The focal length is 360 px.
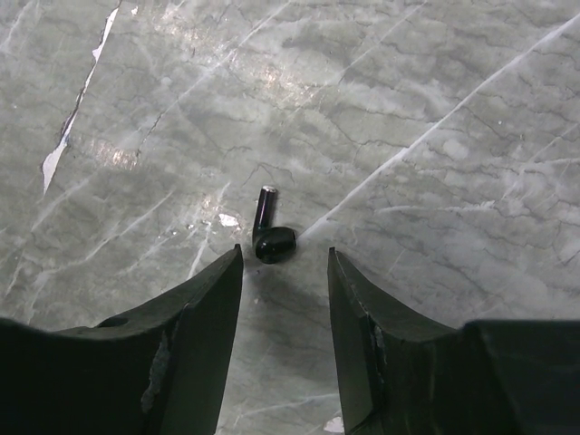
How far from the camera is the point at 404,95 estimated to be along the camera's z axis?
14.1 centimetres

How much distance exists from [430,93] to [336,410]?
143 millimetres

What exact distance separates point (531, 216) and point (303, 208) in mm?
92

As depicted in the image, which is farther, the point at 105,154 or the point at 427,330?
the point at 105,154

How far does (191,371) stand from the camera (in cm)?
8.1

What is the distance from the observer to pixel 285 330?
161 millimetres

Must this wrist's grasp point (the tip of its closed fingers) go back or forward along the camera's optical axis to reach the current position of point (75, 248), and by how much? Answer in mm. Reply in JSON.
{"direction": "forward", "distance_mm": 19}

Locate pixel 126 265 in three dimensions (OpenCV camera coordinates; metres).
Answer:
(-0.080, 0.023, 0.166)

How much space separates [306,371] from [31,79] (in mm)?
182

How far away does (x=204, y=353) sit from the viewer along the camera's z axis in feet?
0.301

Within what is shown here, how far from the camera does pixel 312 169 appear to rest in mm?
149

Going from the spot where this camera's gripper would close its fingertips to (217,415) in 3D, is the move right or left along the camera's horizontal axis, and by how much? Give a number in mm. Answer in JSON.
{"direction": "left", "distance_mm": 19}

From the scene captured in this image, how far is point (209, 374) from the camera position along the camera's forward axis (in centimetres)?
9.7

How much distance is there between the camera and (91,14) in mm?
152

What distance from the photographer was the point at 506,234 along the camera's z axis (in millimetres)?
143

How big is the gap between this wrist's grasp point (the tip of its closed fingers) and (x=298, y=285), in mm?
16

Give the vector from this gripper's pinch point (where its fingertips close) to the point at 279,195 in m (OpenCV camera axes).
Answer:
(-0.002, -0.027, 0.003)

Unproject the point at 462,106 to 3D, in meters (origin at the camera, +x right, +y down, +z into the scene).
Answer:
(0.065, -0.043, 0.139)

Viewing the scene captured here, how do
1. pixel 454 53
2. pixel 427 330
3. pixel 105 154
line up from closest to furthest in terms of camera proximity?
1. pixel 427 330
2. pixel 454 53
3. pixel 105 154

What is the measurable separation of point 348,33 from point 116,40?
99 millimetres

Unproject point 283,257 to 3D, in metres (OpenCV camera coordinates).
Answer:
(-0.006, 0.018, 0.153)

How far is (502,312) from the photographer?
0.484ft

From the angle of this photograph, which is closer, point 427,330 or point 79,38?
point 427,330

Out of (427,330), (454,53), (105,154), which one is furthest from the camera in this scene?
(105,154)

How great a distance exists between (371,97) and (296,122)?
0.031m

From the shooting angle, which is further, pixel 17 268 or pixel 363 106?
pixel 17 268

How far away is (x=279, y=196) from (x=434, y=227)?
6.6cm
